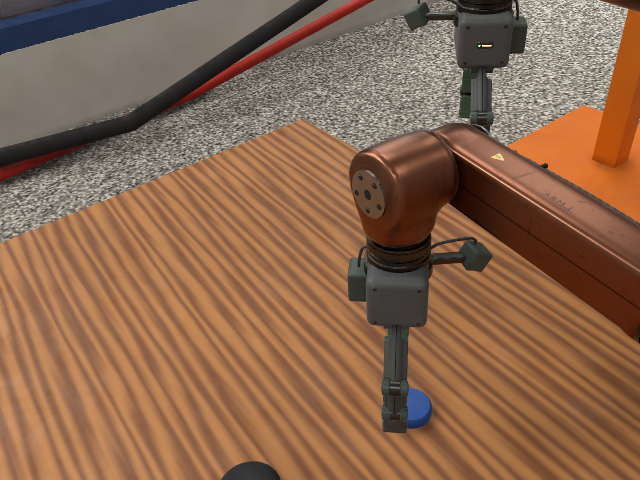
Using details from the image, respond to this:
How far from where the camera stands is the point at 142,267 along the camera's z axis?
1049mm

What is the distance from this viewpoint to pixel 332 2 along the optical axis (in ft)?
13.638

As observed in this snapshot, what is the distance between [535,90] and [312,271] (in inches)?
111.92

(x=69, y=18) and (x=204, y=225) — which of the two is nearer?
(x=204, y=225)

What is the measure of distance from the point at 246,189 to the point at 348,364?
0.511 m

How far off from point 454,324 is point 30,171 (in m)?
2.820

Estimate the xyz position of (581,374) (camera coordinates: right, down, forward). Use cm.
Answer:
(35.4, 18.2, 80.1)

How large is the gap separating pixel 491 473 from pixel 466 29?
1.701 feet

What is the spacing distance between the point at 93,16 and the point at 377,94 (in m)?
1.641

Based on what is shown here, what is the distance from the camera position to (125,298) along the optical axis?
0.988 m

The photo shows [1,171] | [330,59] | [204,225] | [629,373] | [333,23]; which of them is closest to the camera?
[629,373]

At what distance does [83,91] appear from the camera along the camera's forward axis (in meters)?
3.386

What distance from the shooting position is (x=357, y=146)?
303.7cm

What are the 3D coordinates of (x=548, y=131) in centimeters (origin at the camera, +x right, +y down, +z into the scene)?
(102.6, -48.7, 265.7)

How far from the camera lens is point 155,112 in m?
3.177

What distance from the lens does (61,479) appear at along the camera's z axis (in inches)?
28.92

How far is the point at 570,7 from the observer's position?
4446 millimetres

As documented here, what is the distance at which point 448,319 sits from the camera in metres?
0.898

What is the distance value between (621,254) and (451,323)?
0.474 metres

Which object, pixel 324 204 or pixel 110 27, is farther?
pixel 110 27

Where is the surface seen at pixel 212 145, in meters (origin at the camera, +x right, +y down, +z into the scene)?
(-0.574, -0.504, 3.157)

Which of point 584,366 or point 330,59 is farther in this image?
point 330,59

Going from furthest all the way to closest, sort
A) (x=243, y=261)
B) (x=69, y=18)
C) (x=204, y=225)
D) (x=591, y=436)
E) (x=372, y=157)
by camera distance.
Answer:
1. (x=69, y=18)
2. (x=204, y=225)
3. (x=243, y=261)
4. (x=591, y=436)
5. (x=372, y=157)
